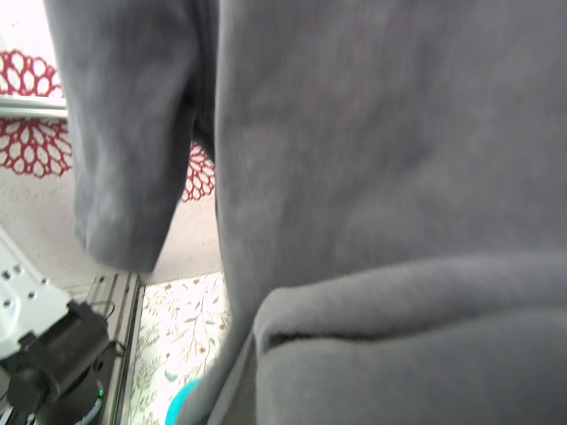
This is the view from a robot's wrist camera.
[INFO] the point at (x=25, y=70) observed depth: 40 centimeters
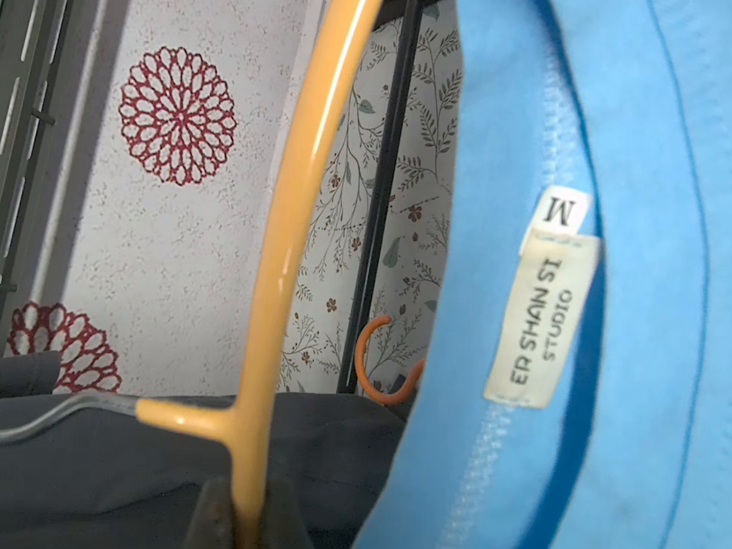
[INFO] the point at (x=728, y=39) observed depth: 9 centimeters
